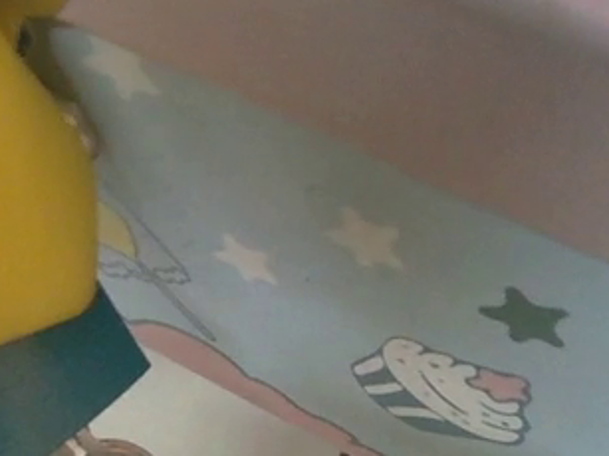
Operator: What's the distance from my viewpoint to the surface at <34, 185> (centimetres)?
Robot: 5.8 cm or so.
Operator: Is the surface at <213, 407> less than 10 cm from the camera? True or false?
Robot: false
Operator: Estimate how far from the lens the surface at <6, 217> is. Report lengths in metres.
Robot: Approximately 0.054 m.
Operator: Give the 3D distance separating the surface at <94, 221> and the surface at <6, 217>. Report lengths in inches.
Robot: Around 0.6 in.
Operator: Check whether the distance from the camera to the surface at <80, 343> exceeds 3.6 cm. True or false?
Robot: true
